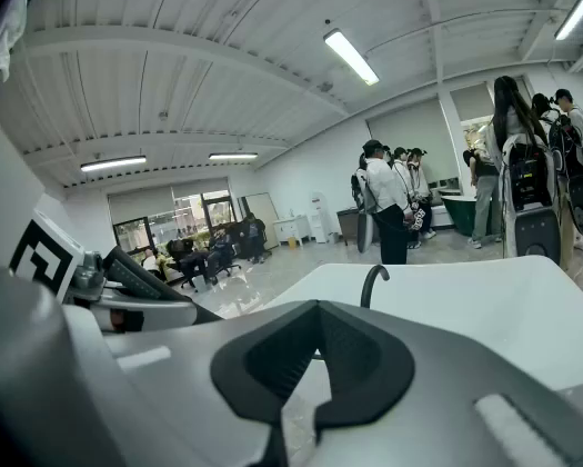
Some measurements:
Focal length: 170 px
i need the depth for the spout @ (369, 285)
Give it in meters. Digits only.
0.36
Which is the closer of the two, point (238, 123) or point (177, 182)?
point (238, 123)
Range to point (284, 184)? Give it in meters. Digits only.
4.69
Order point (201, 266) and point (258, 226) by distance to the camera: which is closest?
point (201, 266)
